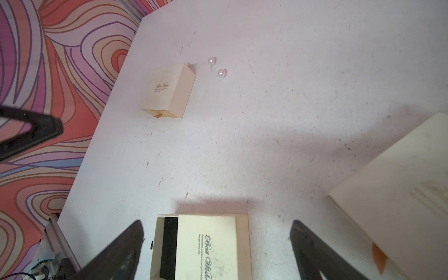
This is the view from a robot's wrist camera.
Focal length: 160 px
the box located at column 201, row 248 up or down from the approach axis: Down.
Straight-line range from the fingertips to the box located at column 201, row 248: 0.10 m.
